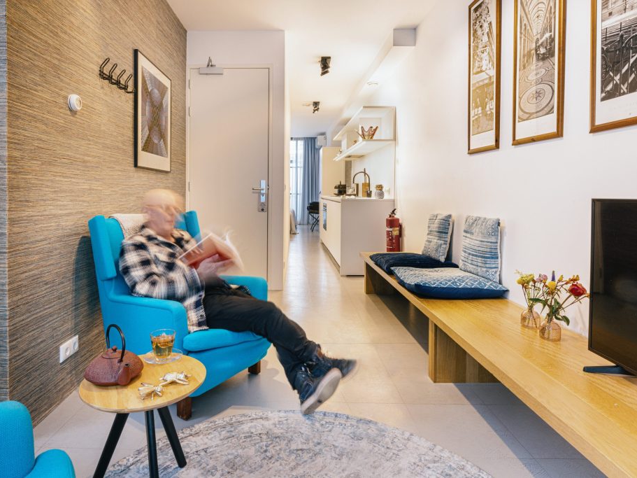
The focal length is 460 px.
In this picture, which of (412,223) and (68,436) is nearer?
(68,436)

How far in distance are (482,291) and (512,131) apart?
966 millimetres

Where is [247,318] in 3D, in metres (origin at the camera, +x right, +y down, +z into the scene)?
(-0.33, 0.37, 2.16)

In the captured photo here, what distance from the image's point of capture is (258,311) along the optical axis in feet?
7.09

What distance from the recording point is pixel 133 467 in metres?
1.66

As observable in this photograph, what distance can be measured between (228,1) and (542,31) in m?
2.73

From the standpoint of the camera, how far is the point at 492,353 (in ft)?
5.98

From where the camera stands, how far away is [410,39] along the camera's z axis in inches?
186

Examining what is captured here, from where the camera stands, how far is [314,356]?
2065 millimetres

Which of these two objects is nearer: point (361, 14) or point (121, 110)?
point (121, 110)

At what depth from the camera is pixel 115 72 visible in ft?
9.32

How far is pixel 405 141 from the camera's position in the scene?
17.1 feet

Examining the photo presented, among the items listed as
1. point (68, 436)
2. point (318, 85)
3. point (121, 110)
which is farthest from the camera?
point (318, 85)

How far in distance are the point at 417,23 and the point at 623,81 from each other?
10.6 feet

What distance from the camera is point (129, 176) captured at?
312cm

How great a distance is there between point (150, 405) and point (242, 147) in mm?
3800

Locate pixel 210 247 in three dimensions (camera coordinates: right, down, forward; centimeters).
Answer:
(-54, 4, 229)

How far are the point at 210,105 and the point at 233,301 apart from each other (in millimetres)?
3120

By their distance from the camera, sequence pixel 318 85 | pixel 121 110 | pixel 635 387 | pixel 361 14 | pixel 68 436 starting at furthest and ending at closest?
1. pixel 318 85
2. pixel 361 14
3. pixel 121 110
4. pixel 68 436
5. pixel 635 387

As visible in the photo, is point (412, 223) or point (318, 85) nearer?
point (412, 223)

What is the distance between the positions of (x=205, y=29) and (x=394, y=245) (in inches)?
120

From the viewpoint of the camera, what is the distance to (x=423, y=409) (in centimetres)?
215

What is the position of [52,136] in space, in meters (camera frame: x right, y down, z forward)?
(-1.23, -0.47, 2.13)
